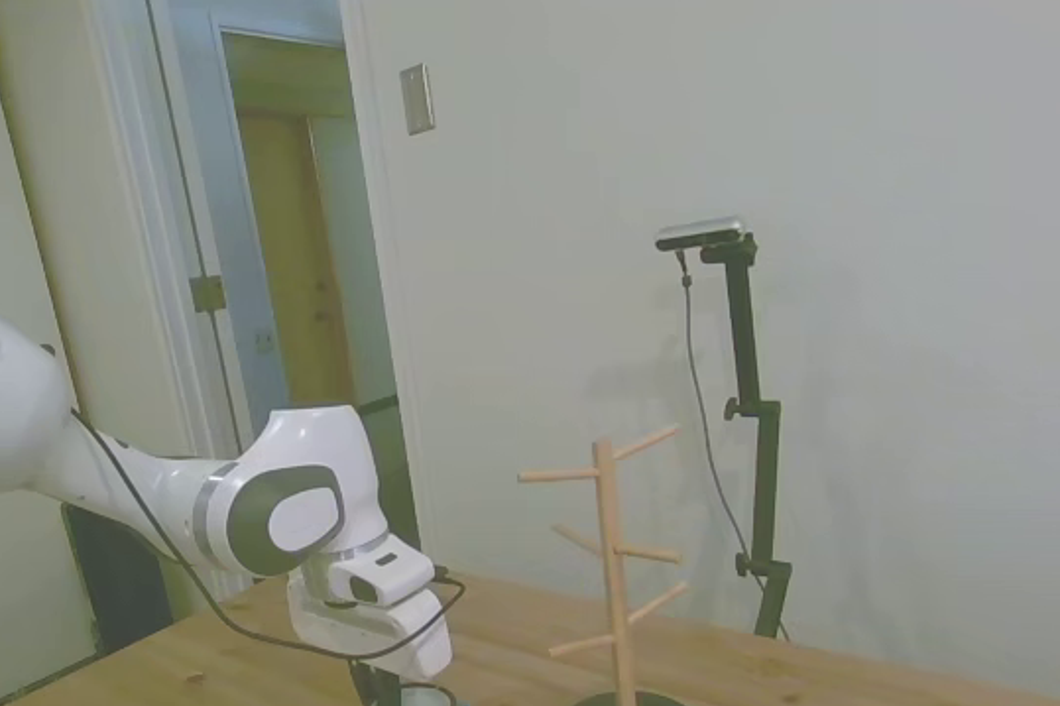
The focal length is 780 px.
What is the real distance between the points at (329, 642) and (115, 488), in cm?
25.9
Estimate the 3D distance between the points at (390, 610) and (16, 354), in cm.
35.1
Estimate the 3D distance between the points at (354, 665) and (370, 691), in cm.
2.9
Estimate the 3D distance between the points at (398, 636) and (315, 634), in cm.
13.2
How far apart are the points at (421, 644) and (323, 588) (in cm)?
10.4
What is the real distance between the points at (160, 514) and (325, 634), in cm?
20.9
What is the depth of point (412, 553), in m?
0.708
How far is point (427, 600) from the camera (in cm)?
68.7
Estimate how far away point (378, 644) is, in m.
0.713
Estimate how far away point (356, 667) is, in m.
0.764
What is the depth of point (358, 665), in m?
0.760
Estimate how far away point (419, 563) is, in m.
0.694
